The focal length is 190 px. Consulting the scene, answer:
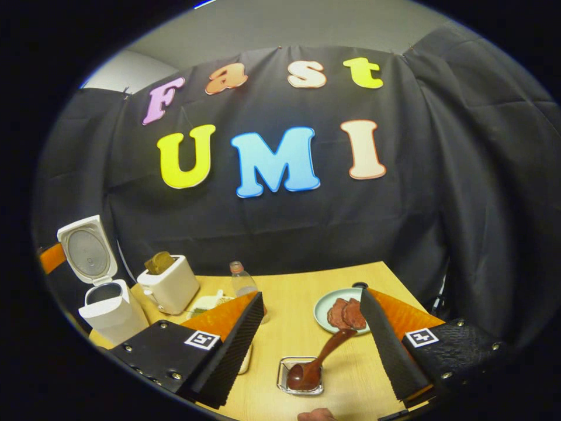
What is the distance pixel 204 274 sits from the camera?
84.4 cm

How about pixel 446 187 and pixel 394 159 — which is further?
pixel 394 159

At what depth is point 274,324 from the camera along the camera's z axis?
43.1cm

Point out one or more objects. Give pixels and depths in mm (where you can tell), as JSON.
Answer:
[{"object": "desk", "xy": [298, 316], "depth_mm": 448}, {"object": "wooden spoon", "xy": [315, 362]}]

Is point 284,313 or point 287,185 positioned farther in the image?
point 287,185

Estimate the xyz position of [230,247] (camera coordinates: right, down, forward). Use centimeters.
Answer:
(-22.9, 18.6, 81.6)

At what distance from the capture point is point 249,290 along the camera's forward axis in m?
0.419

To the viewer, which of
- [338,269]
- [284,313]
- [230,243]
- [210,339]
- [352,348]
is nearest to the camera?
[210,339]

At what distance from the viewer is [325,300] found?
1.552ft

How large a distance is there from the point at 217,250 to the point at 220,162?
44.4 cm

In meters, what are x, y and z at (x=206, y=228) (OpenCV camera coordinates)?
(-0.340, 0.092, 0.813)

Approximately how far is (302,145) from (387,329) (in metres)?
0.783

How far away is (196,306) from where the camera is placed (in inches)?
20.70

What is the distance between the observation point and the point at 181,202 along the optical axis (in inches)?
31.56

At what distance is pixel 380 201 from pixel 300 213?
0.350 metres

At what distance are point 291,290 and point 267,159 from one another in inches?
22.93

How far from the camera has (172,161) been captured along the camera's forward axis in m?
0.776

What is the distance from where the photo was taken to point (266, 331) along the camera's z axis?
0.403 m
